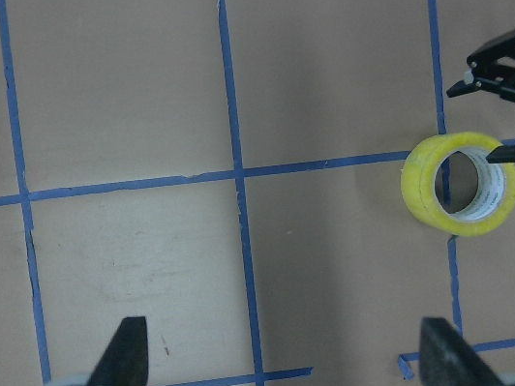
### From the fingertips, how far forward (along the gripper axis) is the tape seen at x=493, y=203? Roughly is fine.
330 mm

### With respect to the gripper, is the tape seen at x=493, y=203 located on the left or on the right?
Right

